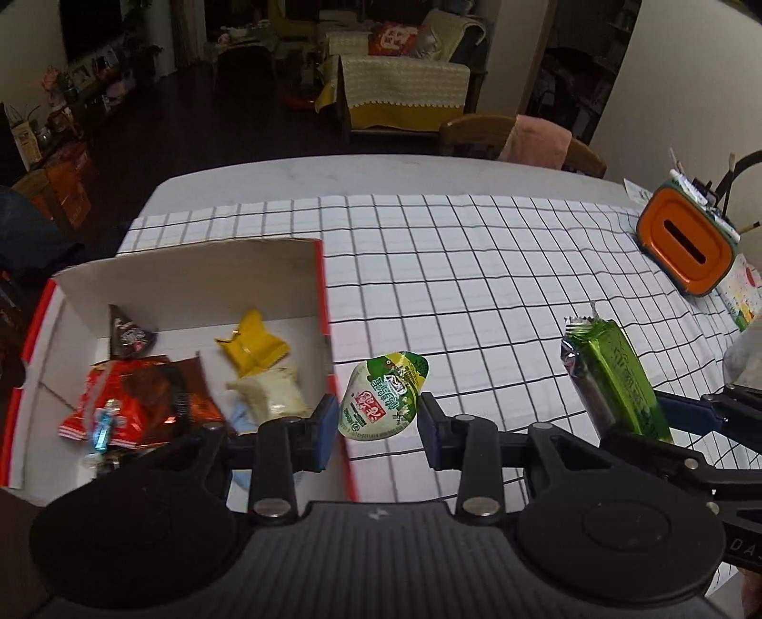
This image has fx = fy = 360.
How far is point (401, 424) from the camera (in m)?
0.146
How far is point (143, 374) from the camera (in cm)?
24.5
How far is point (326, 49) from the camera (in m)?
2.002
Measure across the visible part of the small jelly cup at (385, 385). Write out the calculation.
True size ≈ 4.2 cm
Endpoints: (369, 441), (395, 352)
Size in pixels = √((395 - 369)² + (441 - 352)²) = 93 px
